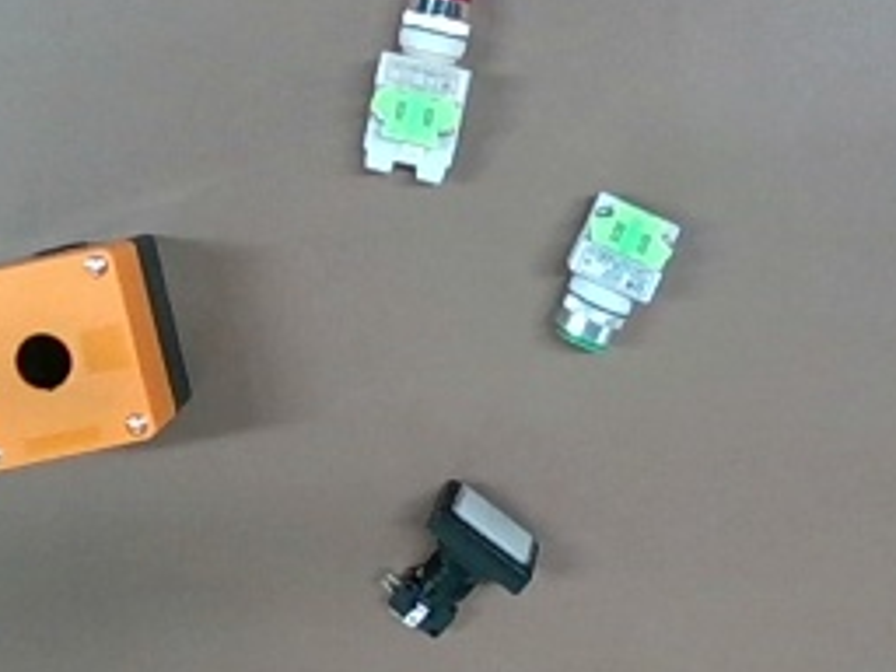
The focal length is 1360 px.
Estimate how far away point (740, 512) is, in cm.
61.3
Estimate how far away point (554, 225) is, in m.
0.592
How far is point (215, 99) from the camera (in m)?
0.577
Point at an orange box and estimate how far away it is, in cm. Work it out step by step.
Pixel: (61, 337)
Edge pixels: (39, 258), (86, 448)
Size in the image = sqrt((86 - 39)**2 + (448 - 258)**2) = 196 px
True size ~ 7.6 cm
Distance = focal length * true size / size in the image = 1360 * 7.6 / 196 = 52.7 cm
